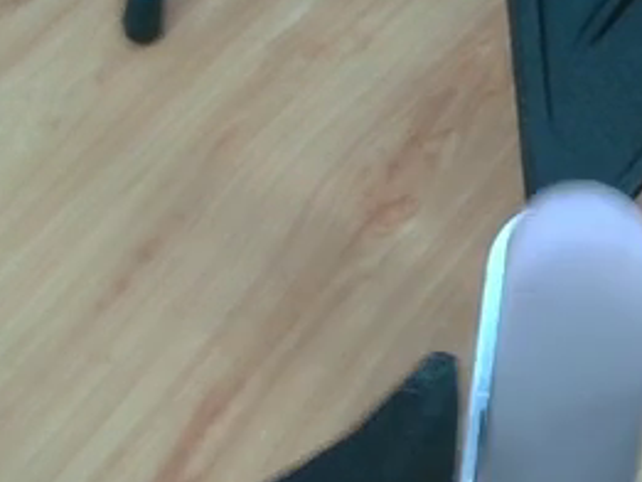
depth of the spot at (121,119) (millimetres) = 525
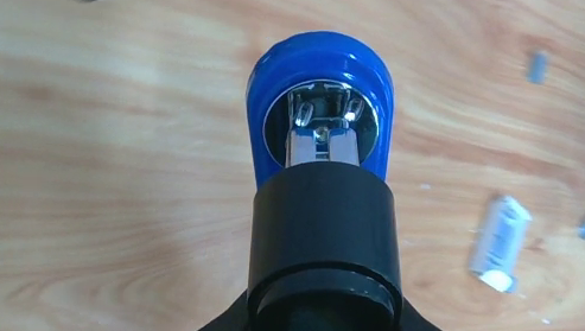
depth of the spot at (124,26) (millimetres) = 233
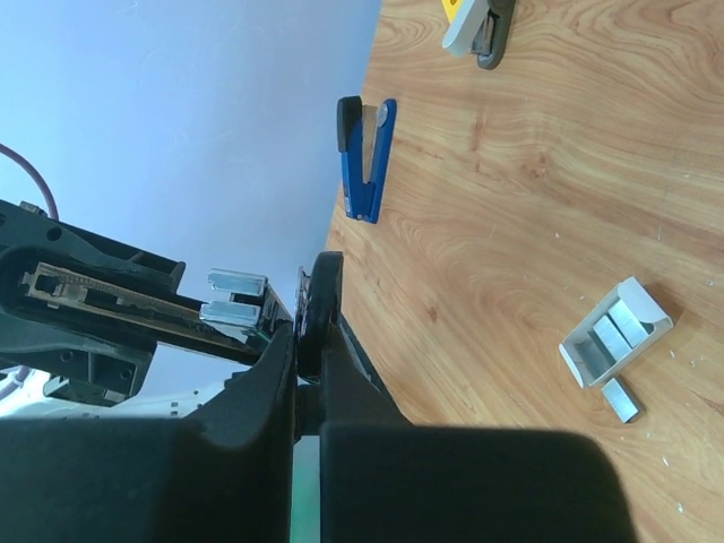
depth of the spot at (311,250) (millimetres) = 849
